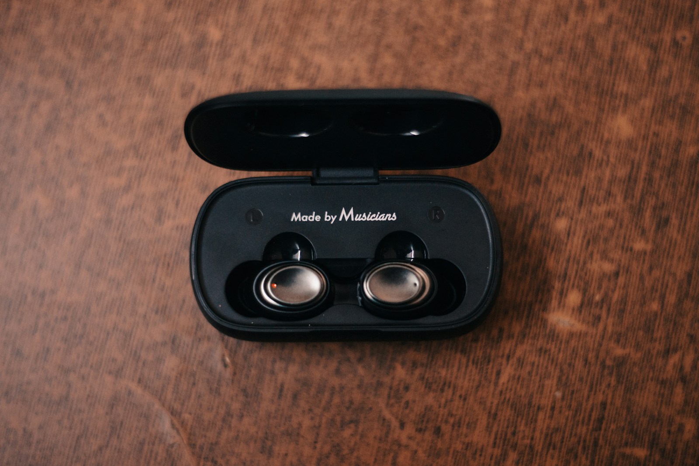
In reality, the earbud at (290,279) is 18 millimetres wide.
The true length of the case hinge, not its pixel size, is 17 millimetres.
The maximum extent of the glossy black lid interior is roughly 78 millimetres.
The black charging case at (344,215) and the glossy black lid interior at (344,129) sit about 23 millimetres from each other.
